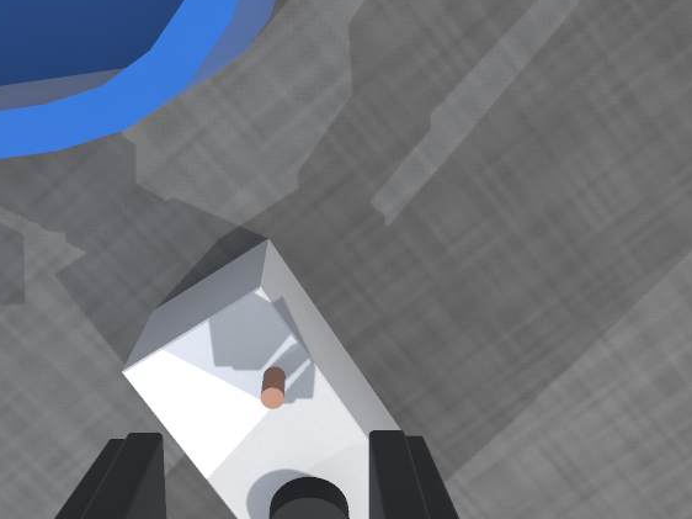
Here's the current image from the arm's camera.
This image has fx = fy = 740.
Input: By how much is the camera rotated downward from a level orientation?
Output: About 71°.
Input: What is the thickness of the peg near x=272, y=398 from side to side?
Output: About 0.6 cm.
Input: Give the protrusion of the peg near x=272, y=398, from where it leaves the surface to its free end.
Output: About 1.1 cm.
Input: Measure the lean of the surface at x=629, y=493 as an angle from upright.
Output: About 90°.
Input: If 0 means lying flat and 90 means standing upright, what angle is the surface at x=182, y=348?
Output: About 0°.
